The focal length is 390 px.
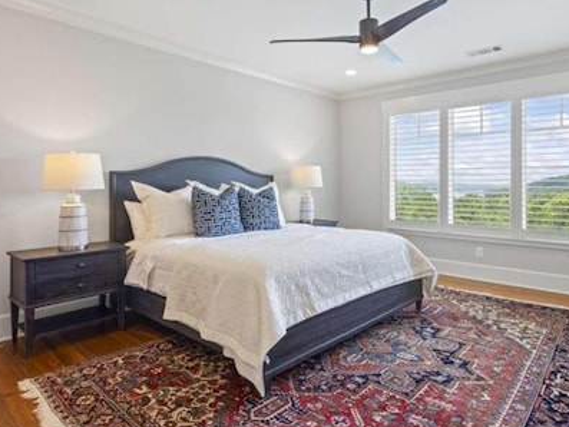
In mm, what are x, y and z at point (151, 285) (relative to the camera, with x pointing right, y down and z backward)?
(-1000, 547, -3151)

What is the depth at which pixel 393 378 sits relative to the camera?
2417mm

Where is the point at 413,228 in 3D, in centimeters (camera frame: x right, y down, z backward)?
(183, 21, -540)

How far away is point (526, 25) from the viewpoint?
3.34 metres

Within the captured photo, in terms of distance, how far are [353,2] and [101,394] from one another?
126 inches

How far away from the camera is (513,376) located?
2.37 meters

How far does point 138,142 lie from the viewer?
4.01m

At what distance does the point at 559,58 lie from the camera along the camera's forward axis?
3970 millimetres

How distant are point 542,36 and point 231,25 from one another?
3009mm

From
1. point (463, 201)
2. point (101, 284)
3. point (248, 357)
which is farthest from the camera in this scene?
point (463, 201)

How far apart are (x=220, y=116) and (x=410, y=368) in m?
3.41

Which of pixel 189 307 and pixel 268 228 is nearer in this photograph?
pixel 189 307

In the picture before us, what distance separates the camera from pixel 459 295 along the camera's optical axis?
3996 mm

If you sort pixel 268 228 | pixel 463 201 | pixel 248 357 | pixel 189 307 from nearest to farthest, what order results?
pixel 248 357, pixel 189 307, pixel 268 228, pixel 463 201

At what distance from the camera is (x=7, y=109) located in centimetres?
327

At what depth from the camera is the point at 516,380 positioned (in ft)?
7.61

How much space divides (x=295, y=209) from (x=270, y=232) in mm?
1873

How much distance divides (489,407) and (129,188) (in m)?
3.42

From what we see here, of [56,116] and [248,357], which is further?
[56,116]

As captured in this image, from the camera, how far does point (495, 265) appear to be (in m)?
4.60

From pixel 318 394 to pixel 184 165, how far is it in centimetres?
282

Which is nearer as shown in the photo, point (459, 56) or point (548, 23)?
point (548, 23)

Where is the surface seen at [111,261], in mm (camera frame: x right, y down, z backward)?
(-1369, 377, -3327)
